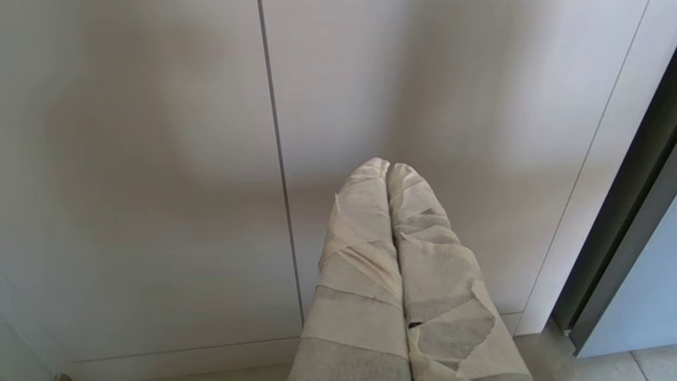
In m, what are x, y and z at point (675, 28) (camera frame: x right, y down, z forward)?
(0.422, -0.204, 0.646)

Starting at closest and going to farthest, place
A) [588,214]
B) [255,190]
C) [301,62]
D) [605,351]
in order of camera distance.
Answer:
[301,62]
[255,190]
[588,214]
[605,351]

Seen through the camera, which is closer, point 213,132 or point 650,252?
point 213,132

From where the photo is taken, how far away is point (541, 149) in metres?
0.753

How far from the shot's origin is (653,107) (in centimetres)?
76.2

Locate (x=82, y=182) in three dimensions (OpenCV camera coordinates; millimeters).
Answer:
(-334, -10, 662)

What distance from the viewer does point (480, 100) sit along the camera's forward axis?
67.5cm

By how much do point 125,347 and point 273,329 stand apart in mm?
271

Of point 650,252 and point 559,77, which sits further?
point 650,252

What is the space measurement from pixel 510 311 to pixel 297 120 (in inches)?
26.31

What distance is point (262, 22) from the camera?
56.0 centimetres

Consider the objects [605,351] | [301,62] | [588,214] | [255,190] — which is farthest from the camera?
[605,351]

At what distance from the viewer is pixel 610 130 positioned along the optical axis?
0.748 metres

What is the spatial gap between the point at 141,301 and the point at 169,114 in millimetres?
380

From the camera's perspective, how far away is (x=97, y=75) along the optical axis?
567 millimetres

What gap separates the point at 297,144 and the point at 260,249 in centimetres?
21.2

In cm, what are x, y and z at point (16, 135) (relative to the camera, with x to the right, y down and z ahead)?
(-37.9, -6.4, 60.0)

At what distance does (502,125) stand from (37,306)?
763mm

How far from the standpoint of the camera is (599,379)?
1068 millimetres

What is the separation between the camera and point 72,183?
0.659 metres

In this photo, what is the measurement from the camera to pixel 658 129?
0.761 meters

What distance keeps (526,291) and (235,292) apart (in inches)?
22.32

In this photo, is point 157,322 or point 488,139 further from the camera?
point 157,322
